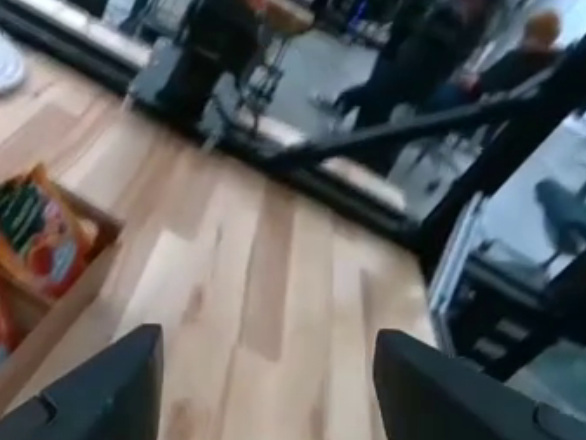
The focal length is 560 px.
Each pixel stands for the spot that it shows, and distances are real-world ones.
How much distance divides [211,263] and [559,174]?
351.3cm

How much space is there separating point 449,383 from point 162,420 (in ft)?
1.024

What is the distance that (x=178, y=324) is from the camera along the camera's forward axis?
431 millimetres

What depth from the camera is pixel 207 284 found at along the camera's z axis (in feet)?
1.606

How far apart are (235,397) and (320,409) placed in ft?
0.255

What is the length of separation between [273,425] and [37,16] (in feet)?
1.900

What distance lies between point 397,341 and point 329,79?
3576 mm

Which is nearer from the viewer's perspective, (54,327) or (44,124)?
(54,327)

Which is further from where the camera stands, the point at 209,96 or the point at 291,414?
the point at 209,96

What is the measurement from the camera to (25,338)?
29.0 cm

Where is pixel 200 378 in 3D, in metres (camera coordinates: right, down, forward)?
(-0.068, 0.116, 0.401)

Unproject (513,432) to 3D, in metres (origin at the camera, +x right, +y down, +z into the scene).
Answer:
(0.026, 0.025, 0.069)

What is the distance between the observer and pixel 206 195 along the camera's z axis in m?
0.604

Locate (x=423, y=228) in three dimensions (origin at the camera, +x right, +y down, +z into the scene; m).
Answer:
(0.167, 0.013, 0.759)

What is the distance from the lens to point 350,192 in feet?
2.534

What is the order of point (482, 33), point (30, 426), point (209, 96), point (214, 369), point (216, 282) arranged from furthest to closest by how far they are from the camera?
point (482, 33) → point (209, 96) → point (216, 282) → point (214, 369) → point (30, 426)

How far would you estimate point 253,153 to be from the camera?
2.328 ft

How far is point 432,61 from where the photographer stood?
1.879 m

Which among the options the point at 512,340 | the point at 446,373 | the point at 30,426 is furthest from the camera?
the point at 512,340

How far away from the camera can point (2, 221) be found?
1.019 ft

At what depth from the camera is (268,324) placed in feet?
1.613

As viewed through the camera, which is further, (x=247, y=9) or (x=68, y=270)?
(x=247, y=9)

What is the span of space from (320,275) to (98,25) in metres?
0.491
